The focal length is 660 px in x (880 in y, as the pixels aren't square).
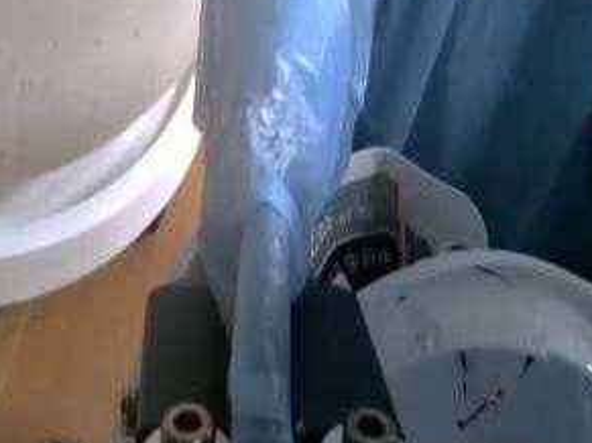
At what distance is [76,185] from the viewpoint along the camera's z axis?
16.52 inches

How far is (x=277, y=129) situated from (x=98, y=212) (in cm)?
34.1

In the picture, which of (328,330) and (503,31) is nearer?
(328,330)

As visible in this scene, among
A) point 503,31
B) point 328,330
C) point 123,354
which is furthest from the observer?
point 123,354

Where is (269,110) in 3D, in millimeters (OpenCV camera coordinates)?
(-5, -14, 115)

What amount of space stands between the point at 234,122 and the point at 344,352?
0.115ft

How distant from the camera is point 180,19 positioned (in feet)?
1.104

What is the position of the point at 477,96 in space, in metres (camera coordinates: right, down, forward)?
(0.057, -0.030, 0.229)

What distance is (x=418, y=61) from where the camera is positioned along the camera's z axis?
217mm

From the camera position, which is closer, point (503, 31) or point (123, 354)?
point (503, 31)

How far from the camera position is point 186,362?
4.31 inches

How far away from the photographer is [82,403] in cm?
47.5

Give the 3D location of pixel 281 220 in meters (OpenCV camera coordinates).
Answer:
(-0.003, 0.000, 0.110)

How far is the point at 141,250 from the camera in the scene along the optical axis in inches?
21.53

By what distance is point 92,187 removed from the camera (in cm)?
42.9

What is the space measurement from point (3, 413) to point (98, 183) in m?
0.148

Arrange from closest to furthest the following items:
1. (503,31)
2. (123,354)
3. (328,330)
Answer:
(328,330), (503,31), (123,354)

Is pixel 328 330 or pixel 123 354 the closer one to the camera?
pixel 328 330

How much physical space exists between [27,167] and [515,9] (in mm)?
244

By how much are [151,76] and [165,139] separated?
123 mm

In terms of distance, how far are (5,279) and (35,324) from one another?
3.48 inches

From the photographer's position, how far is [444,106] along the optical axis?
229mm

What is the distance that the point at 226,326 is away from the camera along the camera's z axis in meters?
0.117
